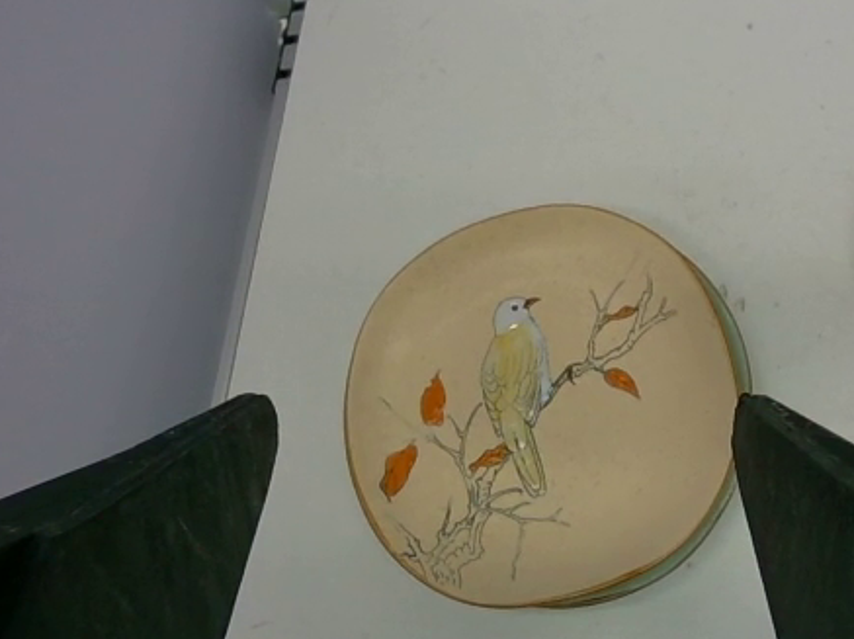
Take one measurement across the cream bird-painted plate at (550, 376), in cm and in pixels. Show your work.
True size: about 19.4 cm
Opposite edges: (547, 208), (547, 604)
Size in the image = 604 - 208 = 396 px
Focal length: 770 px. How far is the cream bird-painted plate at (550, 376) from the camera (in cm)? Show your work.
Distance from the camera = focal length * true size / size in the image = 770 * 19.4 / 396 = 37.7 cm
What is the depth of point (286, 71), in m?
0.54
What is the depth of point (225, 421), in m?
0.13
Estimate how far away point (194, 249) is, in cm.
49.4
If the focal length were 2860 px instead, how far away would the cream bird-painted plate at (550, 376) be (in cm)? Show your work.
Distance from the camera = focal length * true size / size in the image = 2860 * 19.4 / 396 = 140.1 cm
